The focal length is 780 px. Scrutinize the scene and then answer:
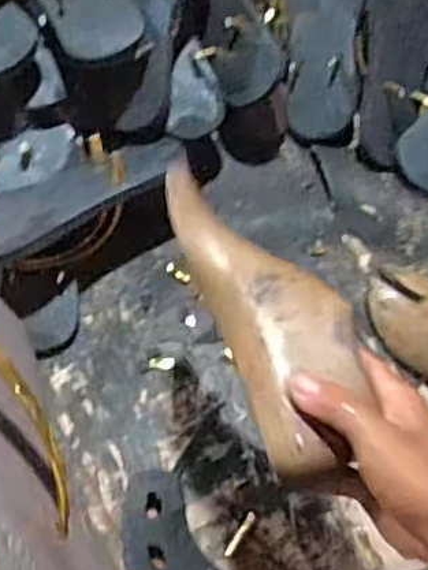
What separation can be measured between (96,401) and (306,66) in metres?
0.390

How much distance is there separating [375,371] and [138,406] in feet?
0.901

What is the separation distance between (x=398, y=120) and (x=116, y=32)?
28.6cm

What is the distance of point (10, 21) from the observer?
2.241 feet

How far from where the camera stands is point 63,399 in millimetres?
683

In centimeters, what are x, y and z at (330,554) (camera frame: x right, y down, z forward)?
(9.7, 22.3, 63.6)

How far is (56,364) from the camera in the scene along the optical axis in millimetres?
694

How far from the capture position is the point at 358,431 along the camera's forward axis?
0.431m

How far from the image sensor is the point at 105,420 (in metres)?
0.683

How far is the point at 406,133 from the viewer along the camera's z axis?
0.763m

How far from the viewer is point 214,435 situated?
0.674 metres

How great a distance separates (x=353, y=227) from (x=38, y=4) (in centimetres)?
35.3

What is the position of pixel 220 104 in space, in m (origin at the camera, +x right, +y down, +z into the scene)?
(0.007, -0.170, 0.742)

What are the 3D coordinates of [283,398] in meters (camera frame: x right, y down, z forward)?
(0.042, 0.068, 0.461)

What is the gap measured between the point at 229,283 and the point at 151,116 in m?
0.281

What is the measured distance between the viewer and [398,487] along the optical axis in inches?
16.46

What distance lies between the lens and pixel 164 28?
27.75 inches
